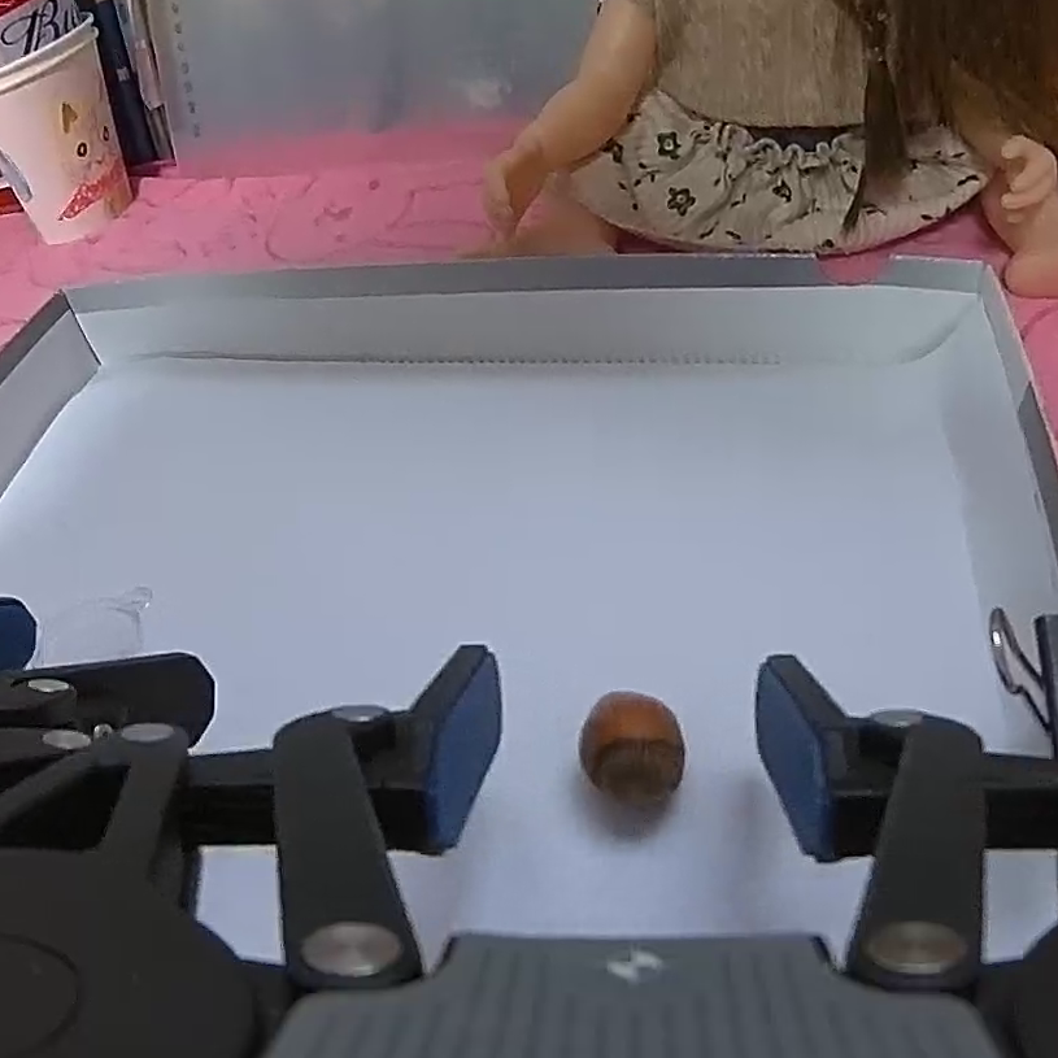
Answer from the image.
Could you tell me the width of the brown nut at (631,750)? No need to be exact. I'd put it at 0.02 m.
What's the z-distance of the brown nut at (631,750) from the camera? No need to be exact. About 0.17 m from the camera.
